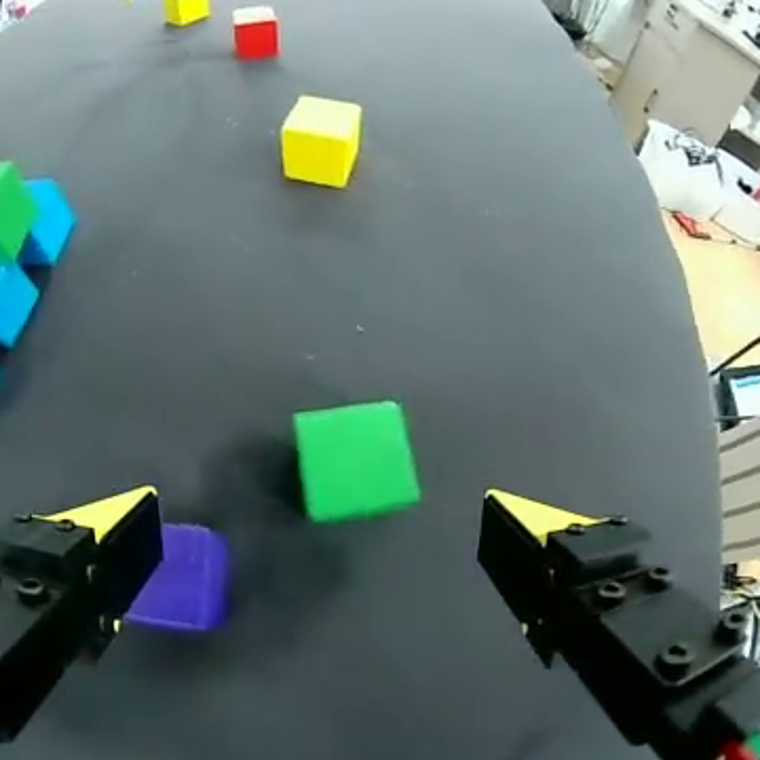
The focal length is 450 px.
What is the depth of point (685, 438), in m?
0.149
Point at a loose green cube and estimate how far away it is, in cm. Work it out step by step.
Position in the image: (355, 463)
Edges: (298, 470), (412, 453)
Apparent span = √((412 − 298)² + (470 − 453)²) = 115 px
Real span ≈ 3.3 cm
Distance from the camera = focal length × real span ÷ apparent span = 450 × 3.3 ÷ 115 = 12.9 cm
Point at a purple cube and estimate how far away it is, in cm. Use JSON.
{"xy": [182, 575], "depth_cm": 10.3}
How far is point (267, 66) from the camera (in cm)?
26.7
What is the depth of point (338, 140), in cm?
18.3
